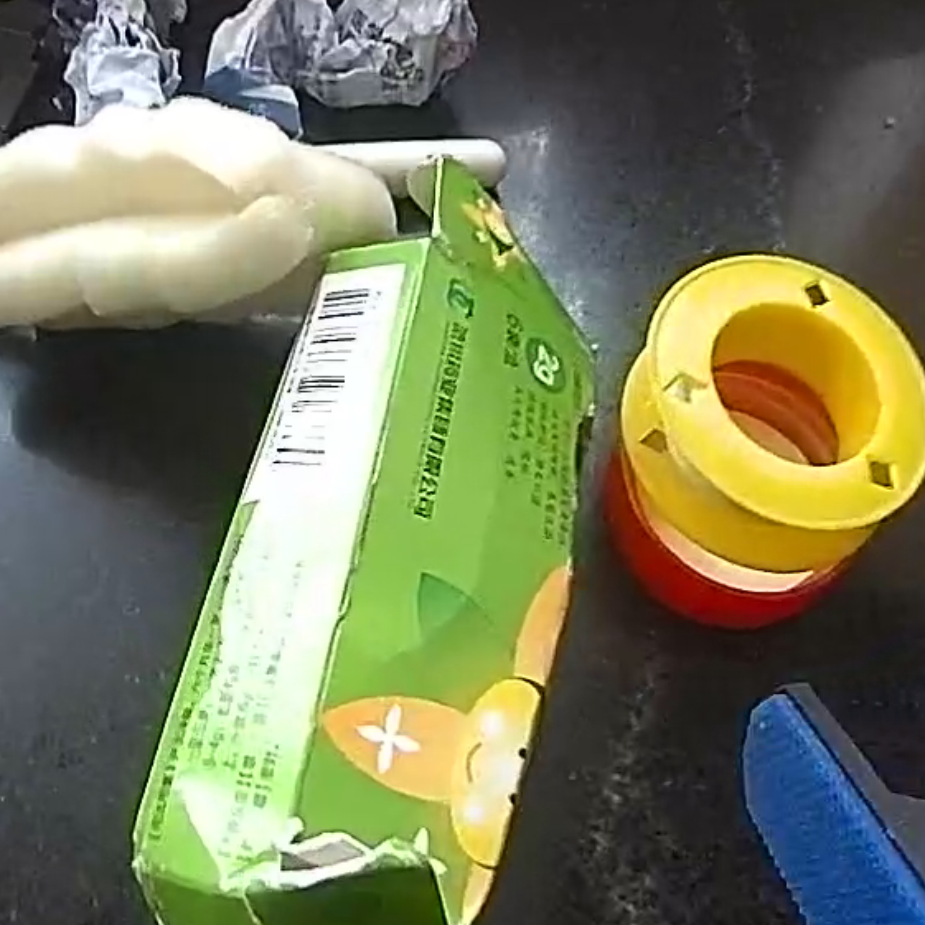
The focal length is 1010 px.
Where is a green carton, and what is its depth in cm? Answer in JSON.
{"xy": [360, 686], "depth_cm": 12.4}
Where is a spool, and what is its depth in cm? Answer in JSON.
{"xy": [772, 396], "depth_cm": 18.1}
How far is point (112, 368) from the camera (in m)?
0.207
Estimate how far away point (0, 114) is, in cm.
22.9
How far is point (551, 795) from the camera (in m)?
0.163
